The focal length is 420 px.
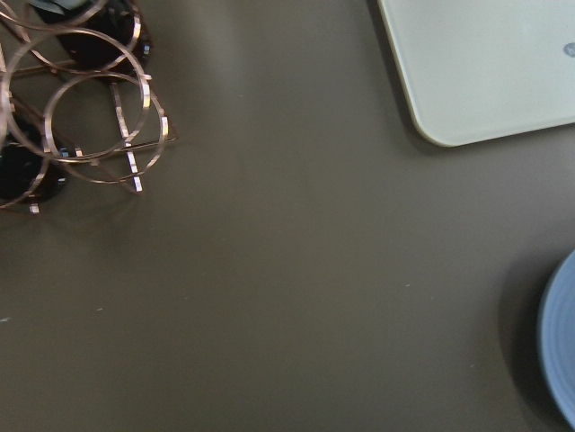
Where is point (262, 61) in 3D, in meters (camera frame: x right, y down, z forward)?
(-0.024, -0.148, 0.396)

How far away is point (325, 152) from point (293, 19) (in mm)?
135

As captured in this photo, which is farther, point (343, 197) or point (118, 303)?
point (343, 197)

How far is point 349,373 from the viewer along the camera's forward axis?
1.208 ft

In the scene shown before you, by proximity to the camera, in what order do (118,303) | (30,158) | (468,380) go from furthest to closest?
(468,380), (118,303), (30,158)

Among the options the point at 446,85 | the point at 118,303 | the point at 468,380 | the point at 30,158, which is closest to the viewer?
the point at 30,158

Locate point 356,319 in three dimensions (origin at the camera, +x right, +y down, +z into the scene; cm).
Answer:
(6.1, 9.0, 37.5)

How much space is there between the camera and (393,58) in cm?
41.2

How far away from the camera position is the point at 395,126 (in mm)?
403

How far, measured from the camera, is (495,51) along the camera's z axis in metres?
0.425

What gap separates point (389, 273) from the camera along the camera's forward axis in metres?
0.383

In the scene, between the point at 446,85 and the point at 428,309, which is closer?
the point at 428,309

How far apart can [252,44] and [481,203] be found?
267mm

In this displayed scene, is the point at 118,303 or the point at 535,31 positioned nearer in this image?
the point at 118,303

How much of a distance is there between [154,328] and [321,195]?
18.7 cm

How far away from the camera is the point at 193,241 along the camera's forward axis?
0.369 metres

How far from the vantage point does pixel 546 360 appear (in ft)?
1.209

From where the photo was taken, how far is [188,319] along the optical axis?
36.0cm

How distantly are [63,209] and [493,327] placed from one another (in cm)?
40.0

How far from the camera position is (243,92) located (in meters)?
0.390

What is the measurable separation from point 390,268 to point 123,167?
25.6 centimetres

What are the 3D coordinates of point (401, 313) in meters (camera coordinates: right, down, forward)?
(0.103, 0.086, 0.380)

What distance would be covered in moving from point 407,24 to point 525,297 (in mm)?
289
